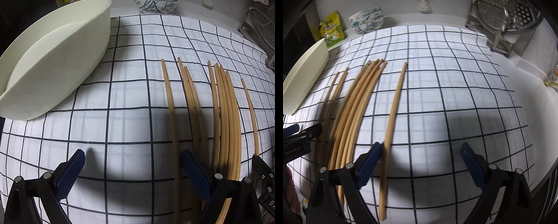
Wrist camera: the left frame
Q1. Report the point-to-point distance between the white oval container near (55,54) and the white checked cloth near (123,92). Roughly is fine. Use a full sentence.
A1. In the real scene, the white oval container near (55,54) and the white checked cloth near (123,92) are separated by 90 millimeters, point to point.

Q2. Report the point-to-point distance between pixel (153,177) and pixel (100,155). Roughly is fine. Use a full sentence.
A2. In the real scene, pixel (153,177) and pixel (100,155) are separated by 58 millimeters, point to point.

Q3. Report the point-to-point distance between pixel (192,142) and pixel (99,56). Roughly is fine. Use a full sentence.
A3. In the real scene, pixel (192,142) and pixel (99,56) are separated by 156 millimeters, point to point.

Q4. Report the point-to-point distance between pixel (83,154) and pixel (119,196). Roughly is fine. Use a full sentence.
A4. In the real scene, pixel (83,154) and pixel (119,196) are separated by 55 millimeters, point to point.

